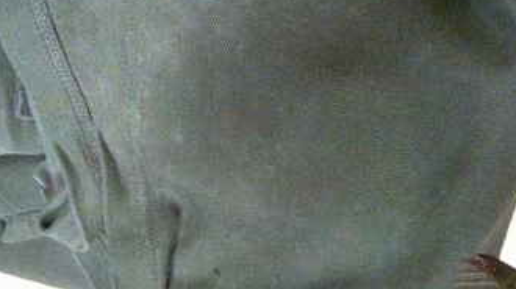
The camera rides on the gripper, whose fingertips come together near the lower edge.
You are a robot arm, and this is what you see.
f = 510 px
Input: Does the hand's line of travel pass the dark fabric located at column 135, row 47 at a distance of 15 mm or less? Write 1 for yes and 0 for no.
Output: 0
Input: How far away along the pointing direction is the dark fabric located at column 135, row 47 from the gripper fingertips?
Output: 95 mm.
